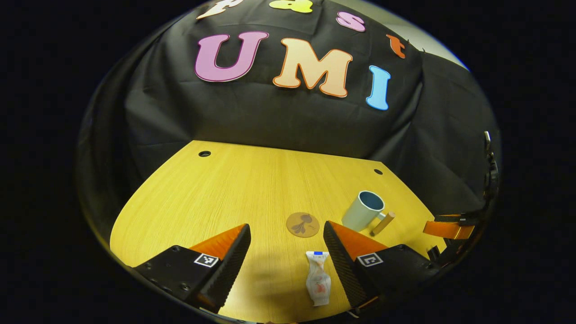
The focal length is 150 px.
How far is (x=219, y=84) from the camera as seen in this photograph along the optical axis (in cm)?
46.0

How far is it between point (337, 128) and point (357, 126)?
0.396ft

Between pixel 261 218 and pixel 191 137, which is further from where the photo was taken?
pixel 191 137

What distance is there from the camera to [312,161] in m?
0.622

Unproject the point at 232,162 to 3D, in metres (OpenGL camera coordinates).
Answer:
(-0.198, 0.011, -0.489)

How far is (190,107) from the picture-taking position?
0.485 m

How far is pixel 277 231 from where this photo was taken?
277mm

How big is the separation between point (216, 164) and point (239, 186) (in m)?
0.144

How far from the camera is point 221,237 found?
3.96 inches

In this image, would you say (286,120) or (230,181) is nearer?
(230,181)

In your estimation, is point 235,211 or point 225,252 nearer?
point 225,252

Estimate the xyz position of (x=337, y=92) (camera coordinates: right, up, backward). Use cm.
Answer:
(22.6, 38.1, -55.8)

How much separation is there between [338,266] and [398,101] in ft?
3.105

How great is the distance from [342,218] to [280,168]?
28.9cm

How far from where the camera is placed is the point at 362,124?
66.0cm

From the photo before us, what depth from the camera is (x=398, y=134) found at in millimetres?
709

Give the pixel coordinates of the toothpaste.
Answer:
(317, 278)

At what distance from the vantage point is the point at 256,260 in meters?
0.205
